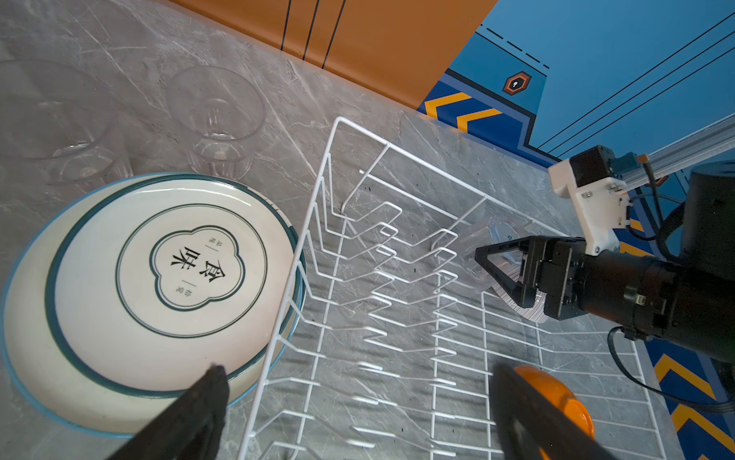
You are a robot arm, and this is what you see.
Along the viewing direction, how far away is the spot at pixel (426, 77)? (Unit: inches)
Estimated at 19.6 in.

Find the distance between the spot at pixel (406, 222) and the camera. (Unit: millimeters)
417 mm from the camera.

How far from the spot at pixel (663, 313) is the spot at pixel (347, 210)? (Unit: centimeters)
My estimate is 31.2 cm.

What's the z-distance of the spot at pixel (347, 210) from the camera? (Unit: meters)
I'd estimate 0.377 m.

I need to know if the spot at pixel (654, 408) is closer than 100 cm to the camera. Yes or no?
yes

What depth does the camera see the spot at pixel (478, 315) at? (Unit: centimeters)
The depth is 41.5 cm.

